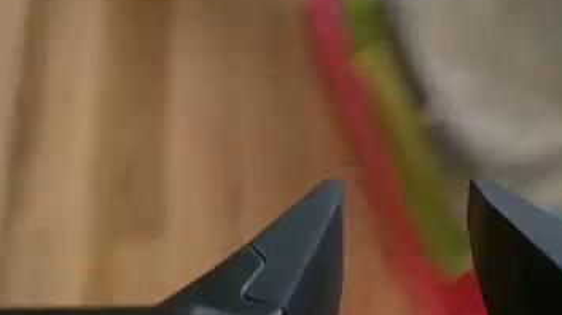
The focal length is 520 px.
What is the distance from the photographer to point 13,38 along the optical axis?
337 mm

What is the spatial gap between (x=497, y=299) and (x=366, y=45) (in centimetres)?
23.0

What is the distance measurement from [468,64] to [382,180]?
86 millimetres

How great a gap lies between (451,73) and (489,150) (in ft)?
0.155

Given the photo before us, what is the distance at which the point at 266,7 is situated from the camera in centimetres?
35.9

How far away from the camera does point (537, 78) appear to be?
0.885ft

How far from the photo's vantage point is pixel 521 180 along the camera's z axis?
0.263 metres

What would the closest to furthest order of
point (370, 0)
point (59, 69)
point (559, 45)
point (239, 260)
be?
point (239, 260), point (559, 45), point (370, 0), point (59, 69)

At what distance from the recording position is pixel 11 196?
0.315 m

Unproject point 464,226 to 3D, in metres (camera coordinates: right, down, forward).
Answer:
(0.102, 0.039, 0.280)

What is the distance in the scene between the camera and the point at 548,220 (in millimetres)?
79

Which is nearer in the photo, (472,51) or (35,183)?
(472,51)

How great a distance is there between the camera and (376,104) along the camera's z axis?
295 mm

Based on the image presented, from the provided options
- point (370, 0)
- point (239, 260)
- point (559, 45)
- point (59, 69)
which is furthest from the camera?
point (59, 69)

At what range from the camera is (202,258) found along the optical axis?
315 millimetres

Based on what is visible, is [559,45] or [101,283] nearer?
[559,45]

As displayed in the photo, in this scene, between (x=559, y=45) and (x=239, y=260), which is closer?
(x=239, y=260)

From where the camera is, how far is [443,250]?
11.46 inches

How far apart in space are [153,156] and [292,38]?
0.392 feet

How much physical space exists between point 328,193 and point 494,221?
0.030m

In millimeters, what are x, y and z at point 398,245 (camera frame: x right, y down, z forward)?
(73, 54, 314)

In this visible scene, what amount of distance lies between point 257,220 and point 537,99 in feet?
0.587

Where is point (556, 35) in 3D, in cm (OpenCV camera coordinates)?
(15.6, -6.9, 26.9)
